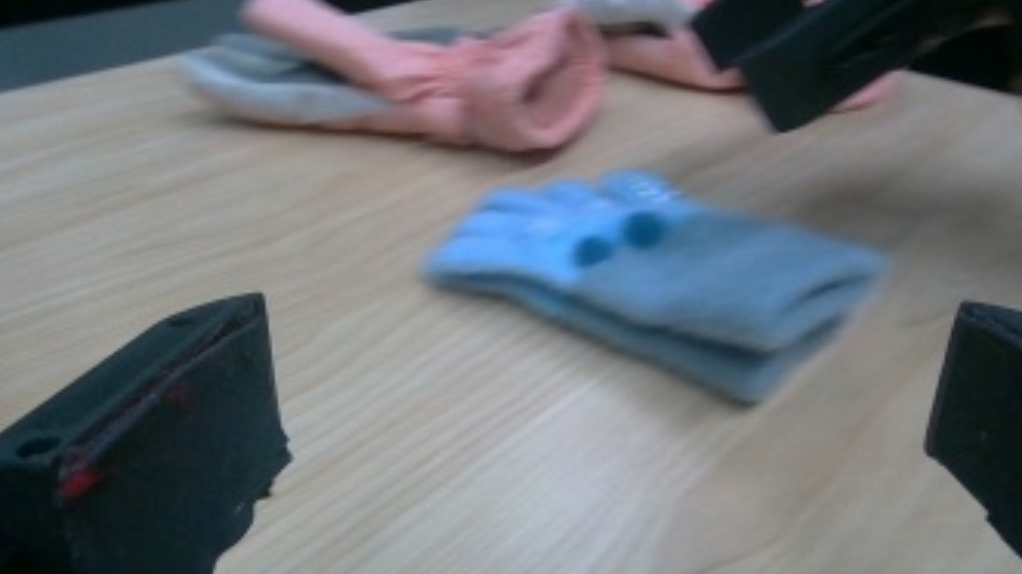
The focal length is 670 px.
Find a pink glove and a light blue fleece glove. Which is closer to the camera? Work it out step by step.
Pink glove: at (501, 91), depth ~ 28.2 cm
Light blue fleece glove: at (705, 288), depth ~ 19.4 cm
Comparison: 19.4 < 28.2
Closer: light blue fleece glove
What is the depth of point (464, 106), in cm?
30.3
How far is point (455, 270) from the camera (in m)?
0.229
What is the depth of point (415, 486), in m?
0.166
